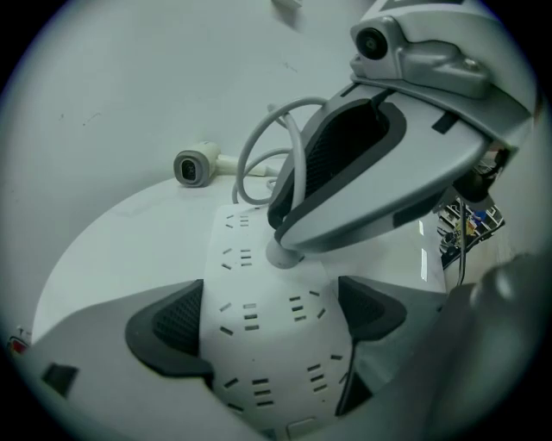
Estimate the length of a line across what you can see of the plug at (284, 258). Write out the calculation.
True size ≈ 2.4 cm
Opposite edges: (267, 247), (294, 265)
Size in pixels = √((294 − 267)² + (265 − 247)²) = 32 px
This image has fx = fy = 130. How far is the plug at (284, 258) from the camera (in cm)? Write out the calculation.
Distance from the camera = focal length × true size / size in pixels = 130 × 2.4 / 32 = 9.8 cm
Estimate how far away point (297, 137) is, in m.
0.08
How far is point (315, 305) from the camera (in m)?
0.07
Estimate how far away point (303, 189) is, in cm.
8.1
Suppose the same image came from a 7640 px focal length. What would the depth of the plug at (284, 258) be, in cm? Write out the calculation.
Distance from the camera = focal length × true size / size in pixels = 7640 × 2.4 / 32 = 573.0 cm
